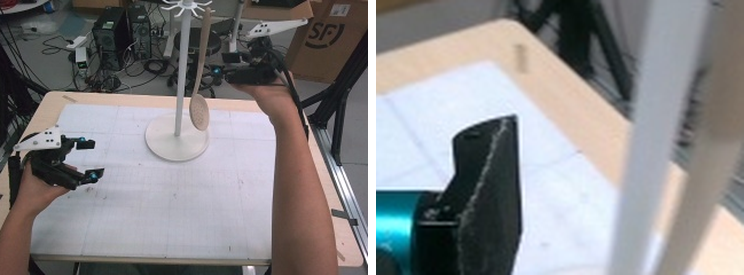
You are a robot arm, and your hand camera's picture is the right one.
Operator: What is the distance between the camera and point (711, 247)?
Robot: 19.8 in
Operator: Point (496, 61) vs point (480, 22): is the first one nearer the camera? Answer yes or no.
Robot: yes
Operator: Let me know whether point (379, 78) is farther from the camera than 70 in. Answer yes or no.
Robot: no
Operator: If you measured straight from point (379, 78) to point (549, 183) with a ruler, what would you get?
Robot: 10.6 in
